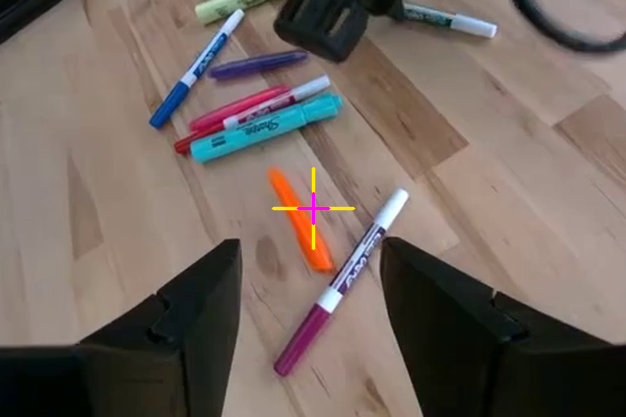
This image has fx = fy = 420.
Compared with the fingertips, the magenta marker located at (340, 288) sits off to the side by 30 mm to the right.
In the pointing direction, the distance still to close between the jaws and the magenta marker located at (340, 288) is 124 mm.
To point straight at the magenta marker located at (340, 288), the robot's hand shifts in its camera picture down.
